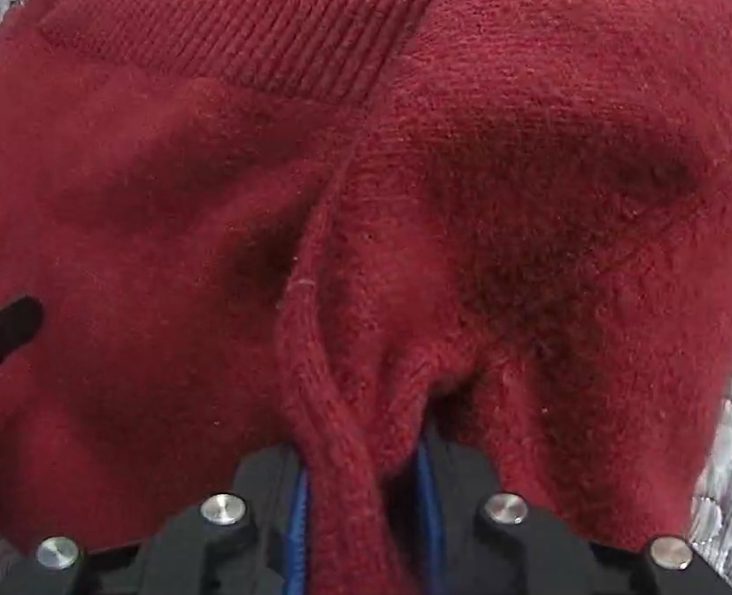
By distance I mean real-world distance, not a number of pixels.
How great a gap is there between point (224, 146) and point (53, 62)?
12.3 cm

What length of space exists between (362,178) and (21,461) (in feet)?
0.53

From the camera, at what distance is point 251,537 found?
0.247ft

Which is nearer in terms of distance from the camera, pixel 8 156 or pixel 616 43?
pixel 616 43

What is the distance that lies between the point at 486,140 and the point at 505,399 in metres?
0.06

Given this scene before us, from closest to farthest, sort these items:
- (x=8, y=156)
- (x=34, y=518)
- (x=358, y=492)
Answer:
(x=358, y=492), (x=34, y=518), (x=8, y=156)

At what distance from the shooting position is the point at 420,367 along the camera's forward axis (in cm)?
10.5

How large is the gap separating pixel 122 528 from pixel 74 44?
21.2cm

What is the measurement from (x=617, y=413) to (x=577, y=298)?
0.03m

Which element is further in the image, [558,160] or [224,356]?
[224,356]

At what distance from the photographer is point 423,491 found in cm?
8.6

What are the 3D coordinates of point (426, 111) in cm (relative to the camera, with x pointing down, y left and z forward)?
(-4.1, -1.3, 11.4)

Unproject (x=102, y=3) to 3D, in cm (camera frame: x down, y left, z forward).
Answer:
(-13.8, 12.5, 20.8)

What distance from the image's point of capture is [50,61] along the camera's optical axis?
21.3 centimetres

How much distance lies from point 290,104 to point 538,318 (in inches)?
4.43

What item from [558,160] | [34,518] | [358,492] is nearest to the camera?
[358,492]

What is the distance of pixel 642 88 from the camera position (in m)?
0.10

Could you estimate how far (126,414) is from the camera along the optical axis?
16.3 centimetres

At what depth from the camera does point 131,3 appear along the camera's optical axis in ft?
0.67

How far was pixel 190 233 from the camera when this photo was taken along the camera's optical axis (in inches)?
6.87

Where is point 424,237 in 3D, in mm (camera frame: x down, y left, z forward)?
(-13, -12, 114)

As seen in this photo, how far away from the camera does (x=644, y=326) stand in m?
0.11

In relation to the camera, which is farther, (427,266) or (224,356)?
(224,356)
